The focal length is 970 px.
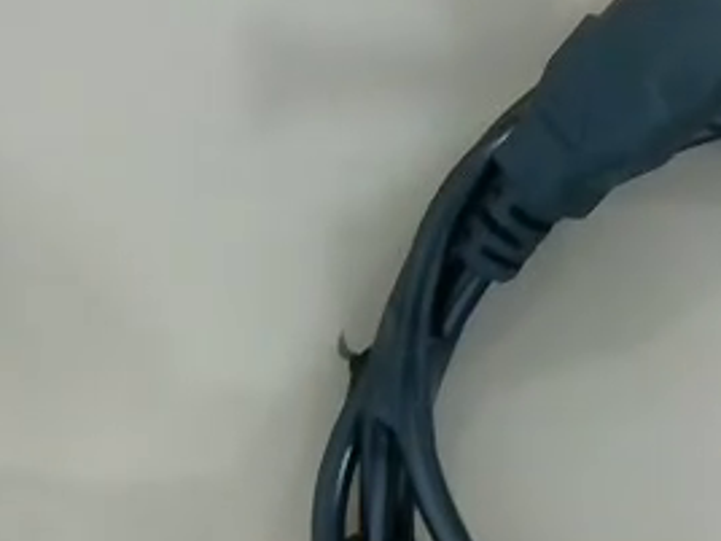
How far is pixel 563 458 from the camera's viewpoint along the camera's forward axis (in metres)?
0.188

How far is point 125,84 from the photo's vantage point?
17.6 centimetres

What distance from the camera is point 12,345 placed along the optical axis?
0.190 m

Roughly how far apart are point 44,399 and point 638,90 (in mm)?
130

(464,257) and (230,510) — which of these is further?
(230,510)

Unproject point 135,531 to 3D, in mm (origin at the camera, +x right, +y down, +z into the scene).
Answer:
(-48, 54, 198)

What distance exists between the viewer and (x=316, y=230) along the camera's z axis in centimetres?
18.0

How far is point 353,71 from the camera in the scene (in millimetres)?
173

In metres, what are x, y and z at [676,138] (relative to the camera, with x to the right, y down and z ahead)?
(0.046, -0.020, 0.138)

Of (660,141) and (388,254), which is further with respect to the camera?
(388,254)

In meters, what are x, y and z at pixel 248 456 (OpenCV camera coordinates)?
(-0.023, 0.037, 0.192)

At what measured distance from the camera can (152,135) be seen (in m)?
0.178

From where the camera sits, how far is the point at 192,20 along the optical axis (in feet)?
0.567

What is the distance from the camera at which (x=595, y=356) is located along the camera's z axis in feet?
0.598

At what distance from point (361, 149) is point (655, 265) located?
0.059 meters

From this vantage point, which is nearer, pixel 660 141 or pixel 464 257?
pixel 660 141

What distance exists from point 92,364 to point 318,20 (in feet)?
0.262

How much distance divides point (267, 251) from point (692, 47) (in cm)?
8.7

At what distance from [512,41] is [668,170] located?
1.46 inches

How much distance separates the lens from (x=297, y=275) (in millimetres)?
183

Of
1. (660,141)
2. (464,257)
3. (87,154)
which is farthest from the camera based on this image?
(87,154)

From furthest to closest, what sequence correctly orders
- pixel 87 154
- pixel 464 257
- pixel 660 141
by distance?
1. pixel 87 154
2. pixel 464 257
3. pixel 660 141

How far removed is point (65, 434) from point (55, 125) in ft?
0.206
